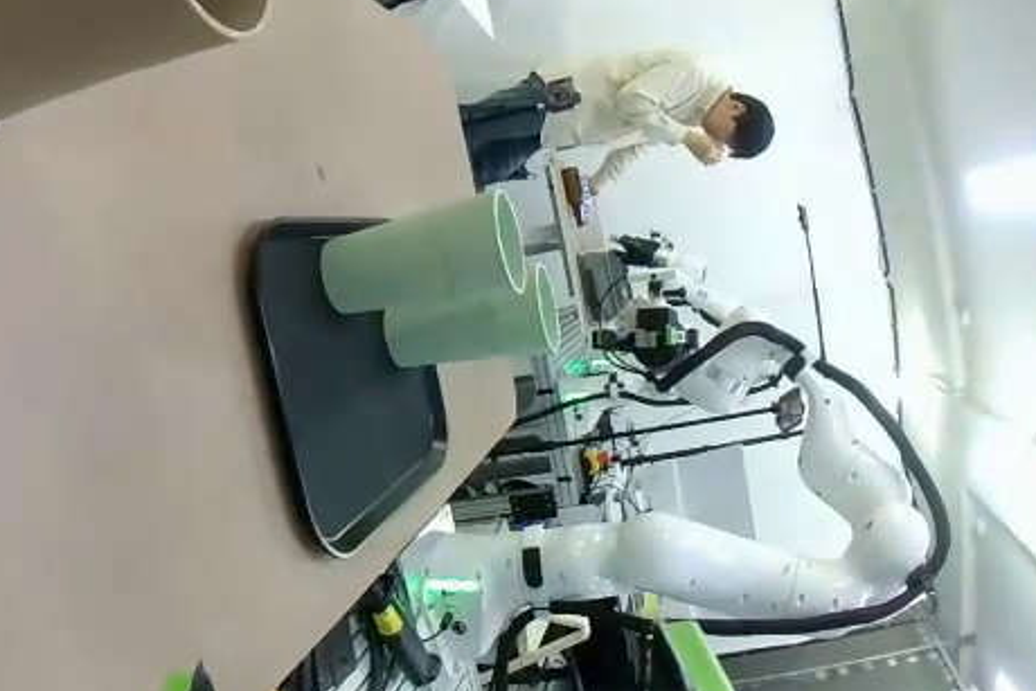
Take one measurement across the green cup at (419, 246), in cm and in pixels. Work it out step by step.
True span ≈ 7.3 cm
Edge pixels: (415, 213), (427, 303)
Span in pixels = √((427 - 415)² + (303 - 213)²) = 91 px
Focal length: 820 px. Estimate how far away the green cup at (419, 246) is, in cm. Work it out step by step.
Depth = focal length · true span / span in pixels = 820 · 7.3 / 91 = 65.8 cm
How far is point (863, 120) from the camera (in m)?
3.301
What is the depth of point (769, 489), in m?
3.357
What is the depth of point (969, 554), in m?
3.638
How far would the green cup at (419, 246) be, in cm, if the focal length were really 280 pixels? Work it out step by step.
Depth = focal length · true span / span in pixels = 280 · 7.3 / 91 = 22.5 cm
